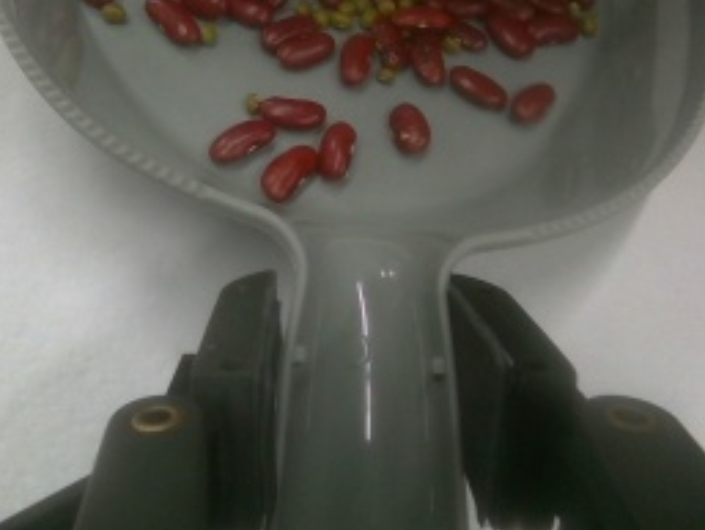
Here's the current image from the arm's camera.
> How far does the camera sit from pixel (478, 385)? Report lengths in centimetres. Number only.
7.8
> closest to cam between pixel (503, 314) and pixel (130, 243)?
pixel (503, 314)
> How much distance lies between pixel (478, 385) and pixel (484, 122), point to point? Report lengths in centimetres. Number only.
8.8
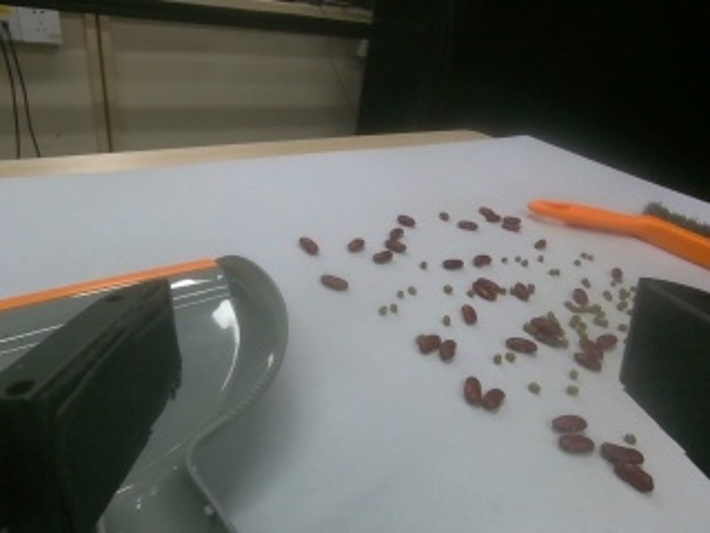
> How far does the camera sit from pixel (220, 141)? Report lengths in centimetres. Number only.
159.2
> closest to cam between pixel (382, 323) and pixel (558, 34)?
pixel (382, 323)
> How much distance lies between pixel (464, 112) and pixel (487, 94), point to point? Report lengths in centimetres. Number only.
10.9
